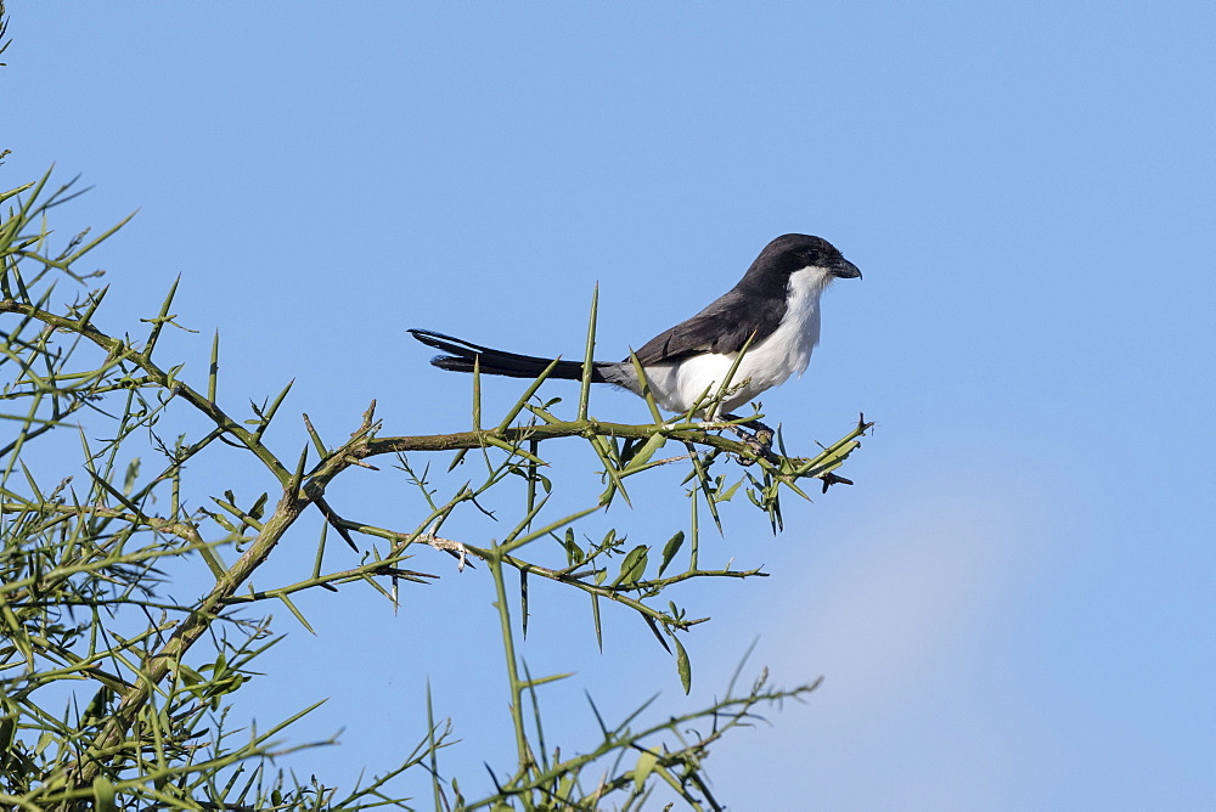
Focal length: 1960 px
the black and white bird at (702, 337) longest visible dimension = 9.6 inches.
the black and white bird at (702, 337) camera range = 43.0 inches.
